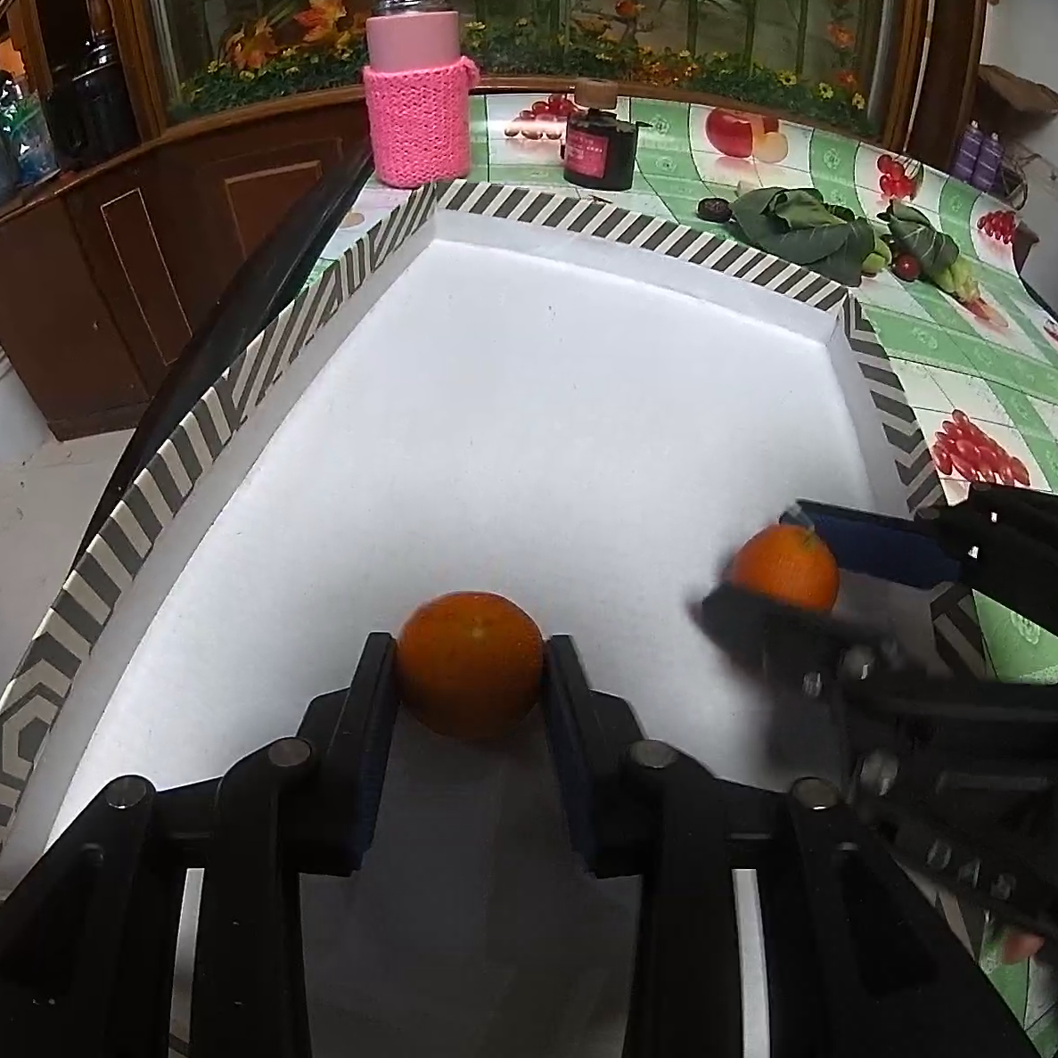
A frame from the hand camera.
Picture-wise, does getting the smooth orange @ (469, 675) to the dark red jar @ (599, 149) require moving it down or up?
up
Is the smooth orange @ (469, 675) narrow enough to fit between fingers with a 70 millimeters opening? Answer yes or no.
yes
The white foam tray @ (563, 368) needs to end up where the pink knit-sleeved jar @ (416, 101) is; how far left/right, up/down and forward/back should it go by the camera's axes? (in mm)
left: 75, up: 236 and forward: 91
If the robot picked up the pink knit-sleeved jar @ (416, 101), would it need to carry it left or right to reach the dark red jar @ (599, 149)?
right
The white foam tray @ (563, 368) is where the smooth orange @ (469, 675) needs to go. Does it have to move closer to the camera or farther from the camera?
farther
